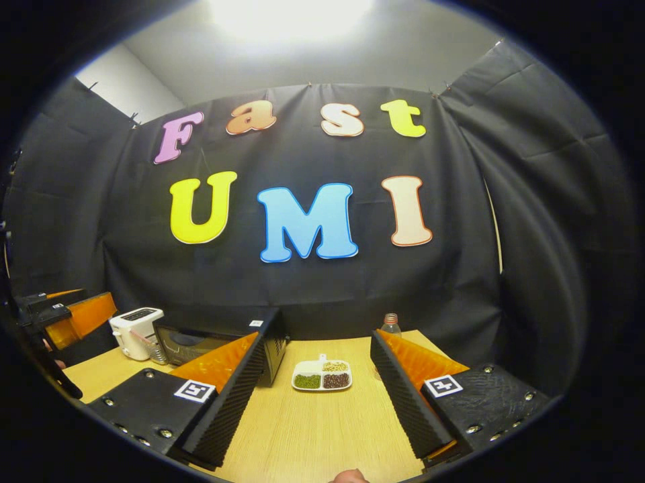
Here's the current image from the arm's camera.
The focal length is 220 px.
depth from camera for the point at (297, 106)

819 millimeters

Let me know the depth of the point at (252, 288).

724 millimeters

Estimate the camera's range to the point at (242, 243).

741 millimeters

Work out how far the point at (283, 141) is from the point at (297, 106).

253 millimeters

